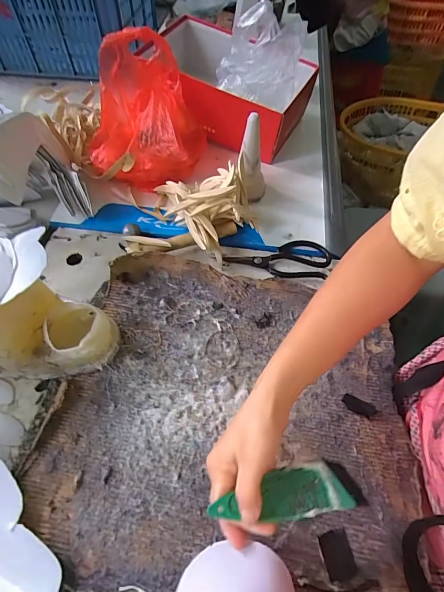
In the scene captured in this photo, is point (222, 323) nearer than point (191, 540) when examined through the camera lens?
No

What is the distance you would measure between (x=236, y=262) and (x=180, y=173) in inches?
8.02

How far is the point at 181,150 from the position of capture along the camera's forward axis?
620 millimetres

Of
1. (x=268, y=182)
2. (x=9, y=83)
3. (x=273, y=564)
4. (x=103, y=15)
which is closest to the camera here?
(x=273, y=564)

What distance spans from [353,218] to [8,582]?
42.98 inches

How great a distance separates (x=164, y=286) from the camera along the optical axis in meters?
0.490

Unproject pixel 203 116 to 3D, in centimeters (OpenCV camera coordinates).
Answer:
(-3.5, -35.2, 67.7)

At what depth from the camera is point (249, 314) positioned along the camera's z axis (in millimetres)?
483

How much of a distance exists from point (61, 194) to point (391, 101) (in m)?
1.696

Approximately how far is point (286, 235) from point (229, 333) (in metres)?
0.226

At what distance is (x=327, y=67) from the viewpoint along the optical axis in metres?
0.928

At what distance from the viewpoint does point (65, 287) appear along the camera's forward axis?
1.745ft

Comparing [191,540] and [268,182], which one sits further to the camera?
[268,182]

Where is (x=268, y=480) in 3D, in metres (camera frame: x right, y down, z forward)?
(0.040, 0.157, 0.293)

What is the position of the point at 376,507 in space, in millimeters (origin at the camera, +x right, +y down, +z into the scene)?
(161, 221, 361)

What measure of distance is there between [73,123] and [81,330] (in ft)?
1.496

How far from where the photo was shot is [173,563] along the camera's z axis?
328mm

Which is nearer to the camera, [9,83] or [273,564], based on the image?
[273,564]

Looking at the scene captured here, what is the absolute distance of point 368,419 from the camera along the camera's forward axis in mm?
411

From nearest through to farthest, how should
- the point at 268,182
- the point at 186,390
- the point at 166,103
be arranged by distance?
1. the point at 186,390
2. the point at 166,103
3. the point at 268,182

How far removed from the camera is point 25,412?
0.432m

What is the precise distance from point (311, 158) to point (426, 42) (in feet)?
6.339

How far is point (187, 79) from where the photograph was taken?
0.619m
